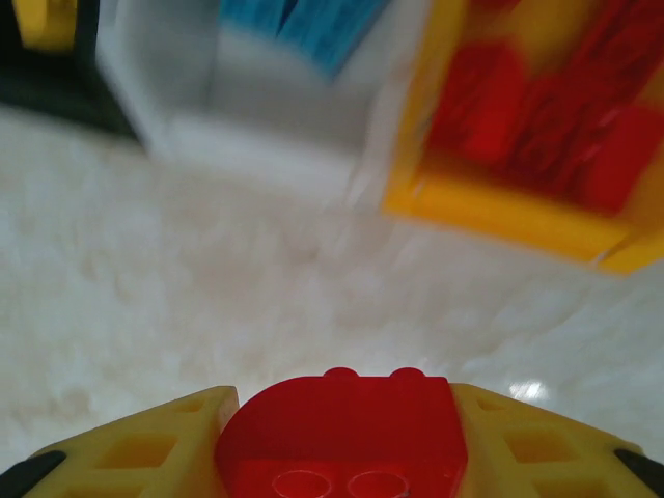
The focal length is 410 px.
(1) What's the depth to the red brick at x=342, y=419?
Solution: Around 3.0 in
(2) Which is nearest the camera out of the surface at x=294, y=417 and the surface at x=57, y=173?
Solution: The surface at x=294, y=417
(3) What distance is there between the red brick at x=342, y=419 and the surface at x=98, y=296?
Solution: Around 10.1 in
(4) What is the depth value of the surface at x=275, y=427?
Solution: Around 3.0 in
